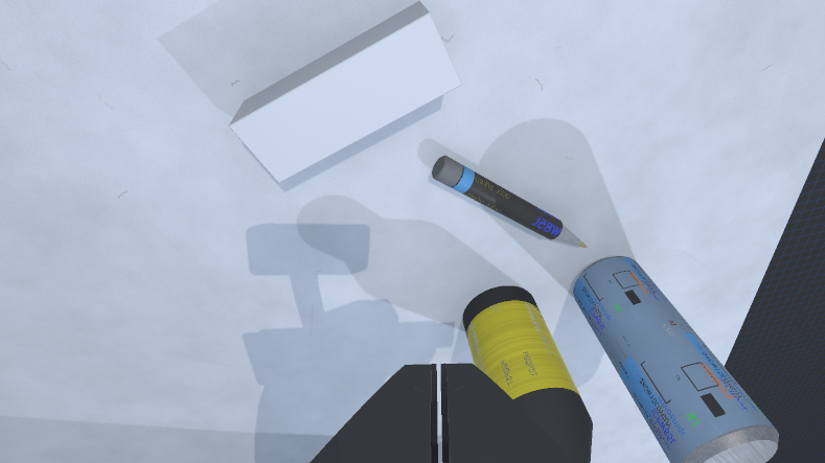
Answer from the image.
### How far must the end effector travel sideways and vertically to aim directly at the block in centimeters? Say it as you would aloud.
four centimetres left and six centimetres up

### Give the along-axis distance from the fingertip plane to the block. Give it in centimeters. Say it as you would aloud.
nine centimetres

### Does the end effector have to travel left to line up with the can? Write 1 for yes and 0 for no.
0

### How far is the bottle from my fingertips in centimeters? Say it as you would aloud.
fifteen centimetres

